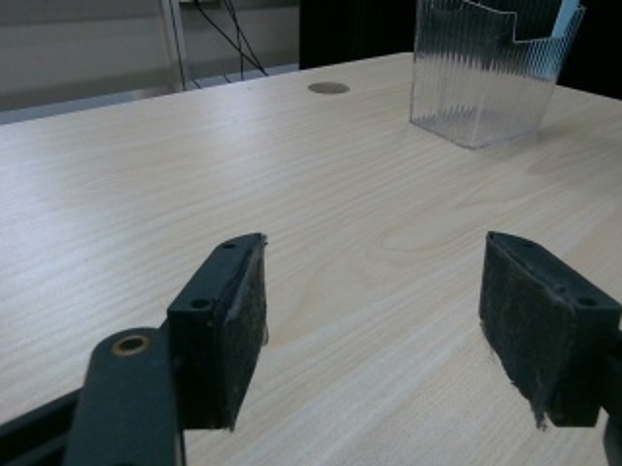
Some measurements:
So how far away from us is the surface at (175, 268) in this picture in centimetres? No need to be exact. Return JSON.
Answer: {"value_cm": 21}
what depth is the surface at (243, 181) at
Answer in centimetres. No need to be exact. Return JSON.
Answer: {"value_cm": 29}
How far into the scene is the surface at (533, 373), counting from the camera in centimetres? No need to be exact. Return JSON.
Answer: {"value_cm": 8}
